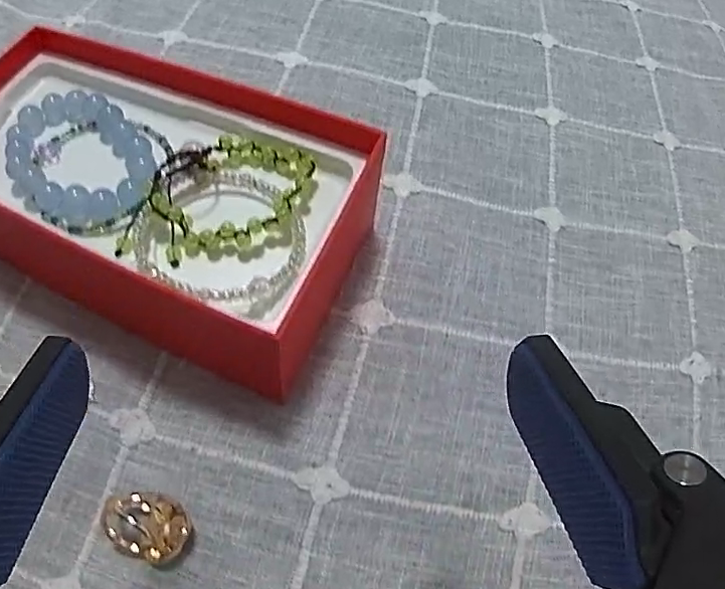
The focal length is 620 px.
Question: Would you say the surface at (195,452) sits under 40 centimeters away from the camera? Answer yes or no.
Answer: yes

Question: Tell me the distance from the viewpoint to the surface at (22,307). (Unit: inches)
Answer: 9.1

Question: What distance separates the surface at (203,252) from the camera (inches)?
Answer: 8.4

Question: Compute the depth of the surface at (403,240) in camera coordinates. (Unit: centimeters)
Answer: 26.4

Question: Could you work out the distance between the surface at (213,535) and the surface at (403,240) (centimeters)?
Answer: 14.3

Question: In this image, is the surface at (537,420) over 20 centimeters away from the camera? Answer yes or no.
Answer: no

